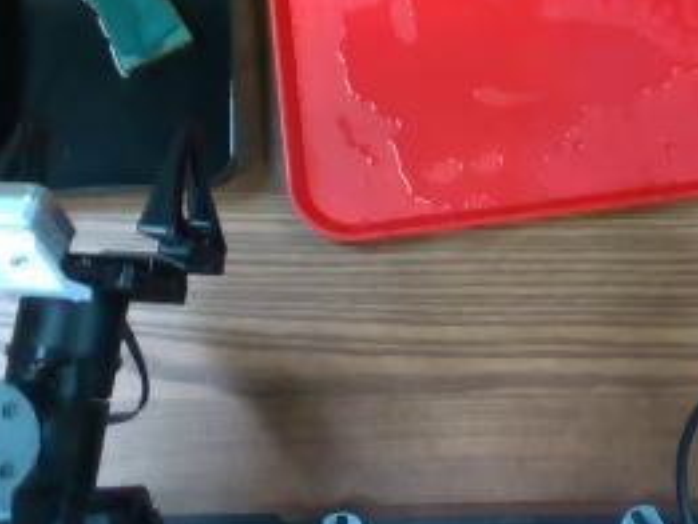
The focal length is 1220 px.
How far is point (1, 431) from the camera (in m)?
0.560
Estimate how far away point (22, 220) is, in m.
0.719
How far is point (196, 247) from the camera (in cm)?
66.2
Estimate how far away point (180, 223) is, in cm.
64.9
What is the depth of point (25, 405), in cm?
56.3
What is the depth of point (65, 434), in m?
0.593
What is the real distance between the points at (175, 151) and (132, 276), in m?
0.075
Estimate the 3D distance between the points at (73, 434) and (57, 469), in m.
0.019
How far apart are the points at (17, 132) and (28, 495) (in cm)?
22.1
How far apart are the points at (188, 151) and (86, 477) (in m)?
0.181
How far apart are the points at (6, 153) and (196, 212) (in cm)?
11.4
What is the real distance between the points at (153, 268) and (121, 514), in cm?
13.1
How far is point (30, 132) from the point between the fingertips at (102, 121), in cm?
4.8
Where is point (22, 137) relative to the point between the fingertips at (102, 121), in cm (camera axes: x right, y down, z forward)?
-4.8, 0.9, 0.4
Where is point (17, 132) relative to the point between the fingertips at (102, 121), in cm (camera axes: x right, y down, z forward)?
-4.9, 0.6, -0.1
